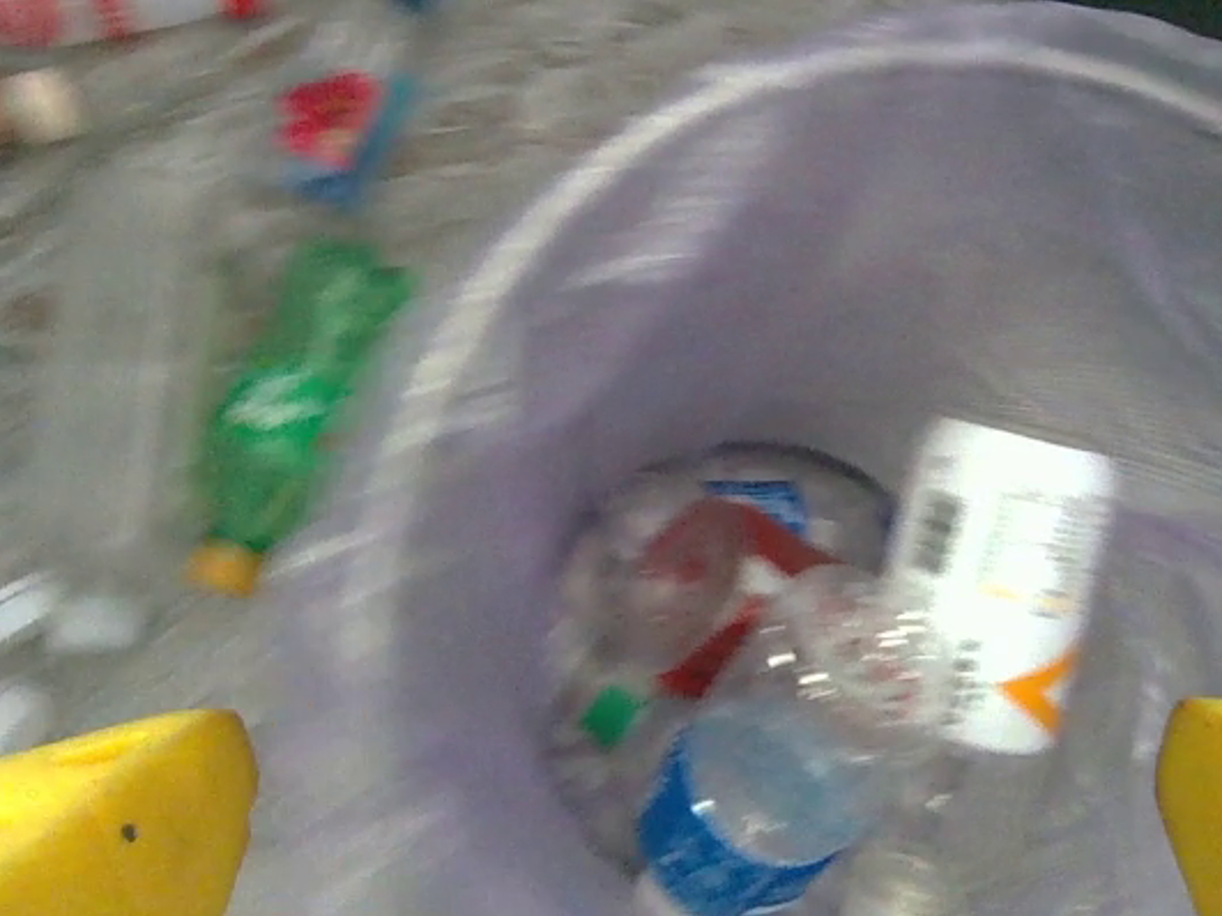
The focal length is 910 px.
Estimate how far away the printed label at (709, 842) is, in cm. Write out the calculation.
Actual size ≈ 5.7 cm
Edge pixels: (653, 796), (786, 906)
Size in pixels = √((786 − 653)² + (906 − 796)²) = 173 px
Depth = focal length × actual size / size in pixels = 910 × 5.7 / 173 = 30.0 cm
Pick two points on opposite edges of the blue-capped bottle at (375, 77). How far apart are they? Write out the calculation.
Actual size ≈ 6.4 cm
Edge pixels: (310, 41), (416, 100)
Size in pixels = √((416 − 310)² + (100 − 41)²) = 121 px
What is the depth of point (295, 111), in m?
0.42
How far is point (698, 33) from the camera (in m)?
0.53
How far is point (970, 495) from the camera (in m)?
0.29
